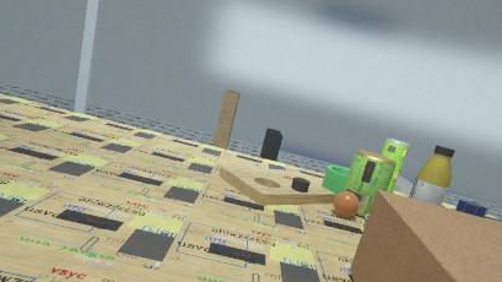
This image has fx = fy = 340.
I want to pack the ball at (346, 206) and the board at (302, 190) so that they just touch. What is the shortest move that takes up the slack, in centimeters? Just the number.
2.7
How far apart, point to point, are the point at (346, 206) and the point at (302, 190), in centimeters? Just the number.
8.0
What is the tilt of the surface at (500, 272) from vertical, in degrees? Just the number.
90
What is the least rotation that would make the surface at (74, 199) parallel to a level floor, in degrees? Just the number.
0
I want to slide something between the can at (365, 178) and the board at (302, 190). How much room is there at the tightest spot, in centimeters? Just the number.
0.7
